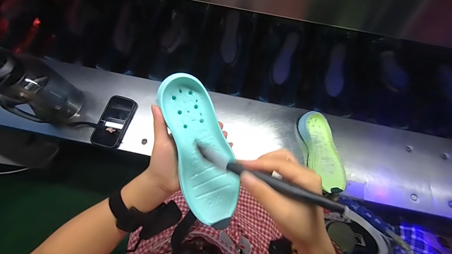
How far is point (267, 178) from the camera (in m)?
0.21
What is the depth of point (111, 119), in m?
0.57
